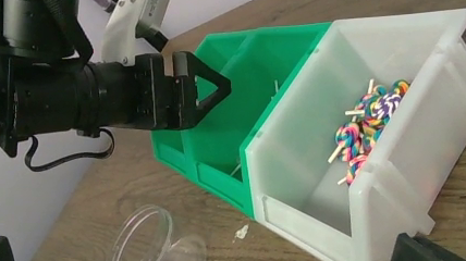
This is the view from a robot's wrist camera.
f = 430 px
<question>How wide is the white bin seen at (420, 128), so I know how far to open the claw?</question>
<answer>Approx. 5.2 in.</answer>
